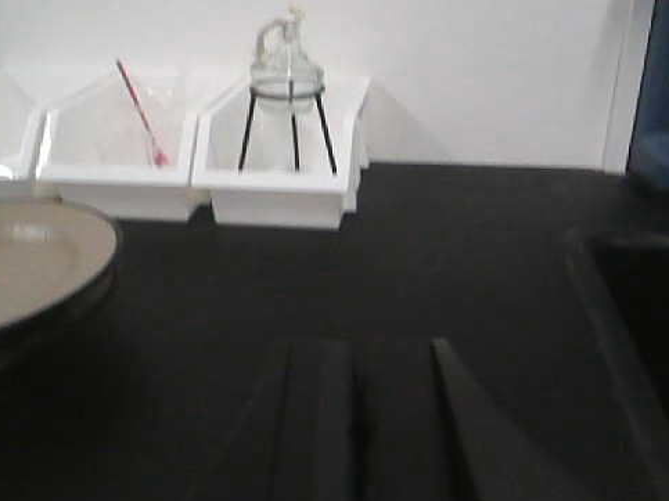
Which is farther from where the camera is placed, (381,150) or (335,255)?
(381,150)

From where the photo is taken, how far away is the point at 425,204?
29.83 inches

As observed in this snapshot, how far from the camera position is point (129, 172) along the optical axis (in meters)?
0.69

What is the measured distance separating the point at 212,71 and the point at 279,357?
2.646 feet

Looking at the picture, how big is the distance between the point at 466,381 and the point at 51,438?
40.7 centimetres

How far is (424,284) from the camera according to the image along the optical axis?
0.60m

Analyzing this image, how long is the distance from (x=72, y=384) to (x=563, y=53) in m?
0.63

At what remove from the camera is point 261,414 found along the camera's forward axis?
0.10 m

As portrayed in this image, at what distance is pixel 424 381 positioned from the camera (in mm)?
105

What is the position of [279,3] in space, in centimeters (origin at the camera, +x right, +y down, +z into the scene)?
(-6.7, -29.7, 81.4)

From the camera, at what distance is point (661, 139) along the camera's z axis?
2.558ft

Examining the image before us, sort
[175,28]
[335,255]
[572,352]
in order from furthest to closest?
[175,28] > [335,255] > [572,352]

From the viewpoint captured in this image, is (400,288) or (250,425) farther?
(400,288)

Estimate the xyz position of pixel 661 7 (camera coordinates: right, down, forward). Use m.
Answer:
(0.360, -0.268, 0.735)

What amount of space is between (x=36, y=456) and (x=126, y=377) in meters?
0.08

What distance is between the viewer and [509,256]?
25.40 inches

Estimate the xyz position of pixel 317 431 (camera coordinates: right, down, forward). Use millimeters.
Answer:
(-2, 23, 90)

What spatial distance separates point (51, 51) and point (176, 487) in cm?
67.0

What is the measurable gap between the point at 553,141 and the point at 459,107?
0.414 feet

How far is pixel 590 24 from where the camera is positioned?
776mm

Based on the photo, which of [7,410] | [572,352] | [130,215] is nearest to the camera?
[7,410]

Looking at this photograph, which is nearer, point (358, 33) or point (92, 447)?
point (92, 447)

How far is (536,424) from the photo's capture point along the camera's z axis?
446mm
